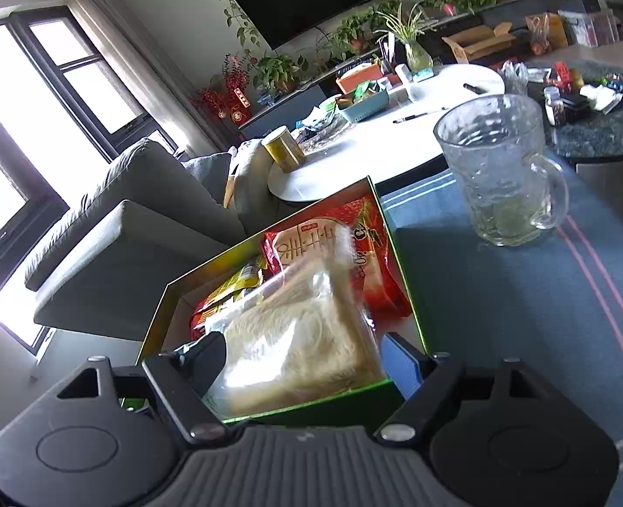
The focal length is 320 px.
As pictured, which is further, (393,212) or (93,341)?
(93,341)

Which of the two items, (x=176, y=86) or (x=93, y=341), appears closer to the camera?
(x=93, y=341)

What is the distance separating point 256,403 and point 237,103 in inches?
92.03

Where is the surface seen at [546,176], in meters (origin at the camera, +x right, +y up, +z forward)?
(0.145, 0.048, 0.156)

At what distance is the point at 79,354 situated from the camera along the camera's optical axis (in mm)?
932

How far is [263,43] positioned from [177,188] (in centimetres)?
194.8

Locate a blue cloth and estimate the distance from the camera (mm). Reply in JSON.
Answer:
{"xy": [496, 320], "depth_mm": 189}

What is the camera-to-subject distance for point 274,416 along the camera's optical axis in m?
0.14

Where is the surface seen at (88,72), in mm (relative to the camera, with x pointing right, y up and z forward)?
(-1487, 1236, 1539)

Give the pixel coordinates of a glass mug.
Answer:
[500, 167]

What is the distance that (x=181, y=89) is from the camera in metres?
2.01

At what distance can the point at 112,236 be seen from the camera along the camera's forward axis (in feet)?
1.49

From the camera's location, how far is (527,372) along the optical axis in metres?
0.07

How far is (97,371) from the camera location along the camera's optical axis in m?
0.07

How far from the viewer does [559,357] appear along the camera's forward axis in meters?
0.14

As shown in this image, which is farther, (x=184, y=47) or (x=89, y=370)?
(x=184, y=47)

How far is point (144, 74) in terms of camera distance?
5.716ft

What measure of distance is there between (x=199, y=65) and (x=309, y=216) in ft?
7.77

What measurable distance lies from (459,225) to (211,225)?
520 millimetres
